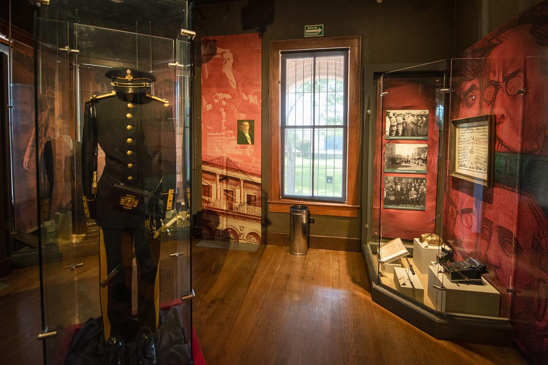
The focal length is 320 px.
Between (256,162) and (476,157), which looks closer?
(476,157)

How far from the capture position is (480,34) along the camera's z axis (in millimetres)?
2992

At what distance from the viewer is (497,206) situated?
2311 mm

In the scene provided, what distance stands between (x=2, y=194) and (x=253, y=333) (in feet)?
9.57

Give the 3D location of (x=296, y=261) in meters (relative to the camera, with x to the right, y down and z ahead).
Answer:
(0.27, 0.97, 3.90)

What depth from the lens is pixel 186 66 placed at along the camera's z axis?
6.14 feet

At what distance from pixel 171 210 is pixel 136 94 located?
0.67m

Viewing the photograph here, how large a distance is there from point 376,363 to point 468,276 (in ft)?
3.10

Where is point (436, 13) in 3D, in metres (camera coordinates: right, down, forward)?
(1.93, -2.02, 3.81)

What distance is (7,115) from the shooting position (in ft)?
10.6

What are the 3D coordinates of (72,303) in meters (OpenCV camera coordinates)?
(-1.18, 0.71, 1.87)

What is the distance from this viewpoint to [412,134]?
8.95 ft

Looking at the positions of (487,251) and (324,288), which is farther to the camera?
(324,288)

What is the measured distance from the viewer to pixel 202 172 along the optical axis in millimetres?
4648

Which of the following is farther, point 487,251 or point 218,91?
point 218,91

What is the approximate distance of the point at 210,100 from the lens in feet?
14.8

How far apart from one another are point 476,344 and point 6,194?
443 centimetres

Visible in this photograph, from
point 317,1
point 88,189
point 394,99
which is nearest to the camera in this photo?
point 88,189

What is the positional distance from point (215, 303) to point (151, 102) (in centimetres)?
186

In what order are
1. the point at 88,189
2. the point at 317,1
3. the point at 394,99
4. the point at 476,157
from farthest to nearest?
the point at 317,1 > the point at 394,99 > the point at 476,157 > the point at 88,189

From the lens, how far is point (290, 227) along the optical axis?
165 inches

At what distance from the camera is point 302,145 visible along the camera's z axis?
4.36 m

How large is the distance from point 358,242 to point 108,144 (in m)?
3.39
